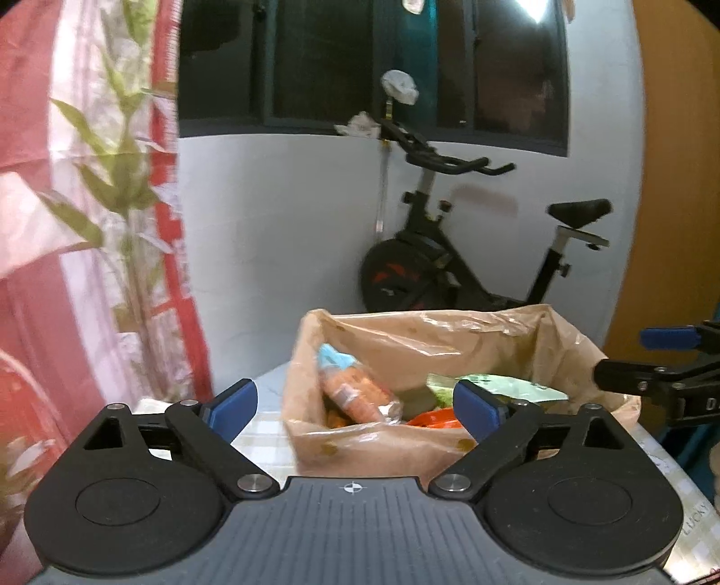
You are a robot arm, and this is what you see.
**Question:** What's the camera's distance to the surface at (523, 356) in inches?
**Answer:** 15.0

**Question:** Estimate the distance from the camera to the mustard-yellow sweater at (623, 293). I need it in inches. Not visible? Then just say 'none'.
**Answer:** none

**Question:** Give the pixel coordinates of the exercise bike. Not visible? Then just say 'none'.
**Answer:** (455, 252)

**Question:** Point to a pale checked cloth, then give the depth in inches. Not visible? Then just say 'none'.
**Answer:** (257, 437), 18.5 inches

